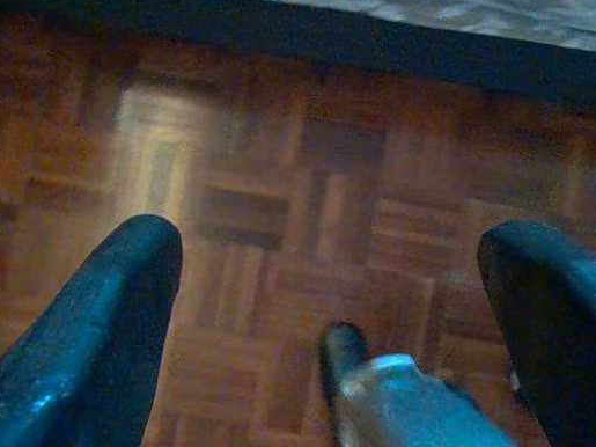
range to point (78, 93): 64.1 cm.
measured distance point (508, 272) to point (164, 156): 61.0 cm.
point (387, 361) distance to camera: 30.6 cm.
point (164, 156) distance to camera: 64.7 cm.
